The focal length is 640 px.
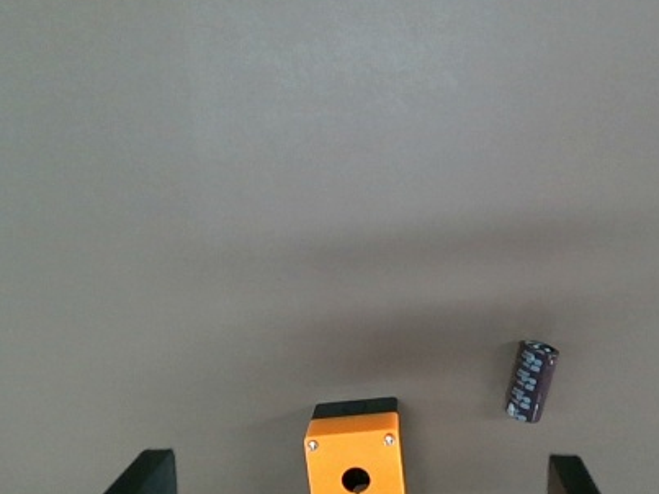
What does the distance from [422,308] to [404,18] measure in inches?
9.24

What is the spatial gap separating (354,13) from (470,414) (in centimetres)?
34.8

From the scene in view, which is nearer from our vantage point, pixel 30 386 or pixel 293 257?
pixel 293 257

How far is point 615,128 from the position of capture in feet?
1.596

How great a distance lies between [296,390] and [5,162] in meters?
0.300

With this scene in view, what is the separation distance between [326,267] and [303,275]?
0.067 ft

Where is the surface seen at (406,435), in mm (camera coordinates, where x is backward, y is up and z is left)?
(-551, -165, -68)

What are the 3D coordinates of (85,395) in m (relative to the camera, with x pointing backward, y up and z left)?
(-0.572, -0.127, 0.207)

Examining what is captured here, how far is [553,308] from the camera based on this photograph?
1.699ft

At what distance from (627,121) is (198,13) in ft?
1.150

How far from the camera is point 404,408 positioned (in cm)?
54.7

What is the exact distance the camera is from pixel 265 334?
1.793ft

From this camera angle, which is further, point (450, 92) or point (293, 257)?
point (293, 257)

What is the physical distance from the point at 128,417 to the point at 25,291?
13.6 centimetres

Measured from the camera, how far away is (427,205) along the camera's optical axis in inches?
20.21

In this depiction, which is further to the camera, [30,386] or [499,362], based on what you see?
[30,386]

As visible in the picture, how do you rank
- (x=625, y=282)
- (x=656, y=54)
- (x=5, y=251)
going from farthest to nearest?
(x=5, y=251) → (x=625, y=282) → (x=656, y=54)

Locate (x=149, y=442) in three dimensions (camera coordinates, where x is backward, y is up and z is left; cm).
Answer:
(-57.5, -17.0, 15.4)

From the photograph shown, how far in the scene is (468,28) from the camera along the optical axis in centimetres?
48.5

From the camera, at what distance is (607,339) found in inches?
20.38

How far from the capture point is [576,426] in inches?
21.03

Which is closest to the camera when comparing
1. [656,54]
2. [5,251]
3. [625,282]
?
[656,54]

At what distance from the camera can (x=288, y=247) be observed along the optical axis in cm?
53.1
